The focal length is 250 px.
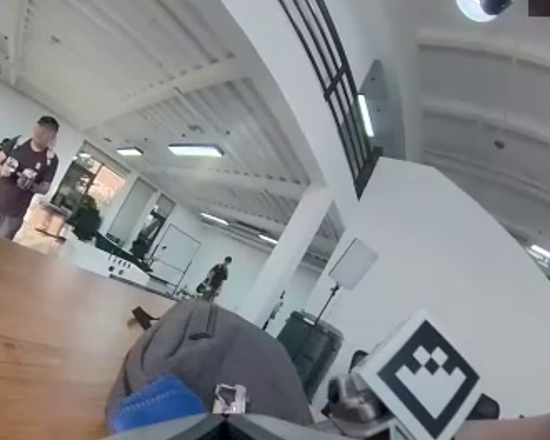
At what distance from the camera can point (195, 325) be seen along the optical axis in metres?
0.319

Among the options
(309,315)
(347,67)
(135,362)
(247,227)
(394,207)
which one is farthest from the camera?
(247,227)

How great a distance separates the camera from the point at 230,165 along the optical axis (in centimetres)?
397.7

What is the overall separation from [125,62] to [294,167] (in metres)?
2.355

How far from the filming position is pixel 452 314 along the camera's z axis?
2.549 meters

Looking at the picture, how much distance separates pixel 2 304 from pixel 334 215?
131.92 inches

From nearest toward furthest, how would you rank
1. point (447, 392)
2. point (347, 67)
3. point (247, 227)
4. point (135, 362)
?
point (447, 392) → point (135, 362) → point (347, 67) → point (247, 227)

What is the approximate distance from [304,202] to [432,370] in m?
2.800

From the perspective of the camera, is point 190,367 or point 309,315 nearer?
point 190,367

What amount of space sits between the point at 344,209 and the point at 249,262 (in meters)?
2.114

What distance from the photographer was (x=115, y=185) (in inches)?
182.14

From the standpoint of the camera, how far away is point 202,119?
3.105 meters

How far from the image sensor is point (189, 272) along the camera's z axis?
4.744 metres

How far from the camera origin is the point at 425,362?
0.142m

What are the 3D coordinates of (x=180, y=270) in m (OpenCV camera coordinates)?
(-1.798, 0.935, 4.531)

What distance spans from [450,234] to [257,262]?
309.8cm

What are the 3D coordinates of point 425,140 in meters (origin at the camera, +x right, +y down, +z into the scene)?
(2.666, -1.482, 4.414)

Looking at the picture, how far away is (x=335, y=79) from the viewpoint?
2.785m

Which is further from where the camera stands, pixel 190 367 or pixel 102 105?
pixel 102 105

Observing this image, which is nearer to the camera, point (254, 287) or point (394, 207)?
point (254, 287)

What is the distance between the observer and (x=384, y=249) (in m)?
3.221

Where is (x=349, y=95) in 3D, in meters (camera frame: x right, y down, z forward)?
(0.930, -1.543, 3.152)

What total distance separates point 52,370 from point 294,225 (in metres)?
2.673
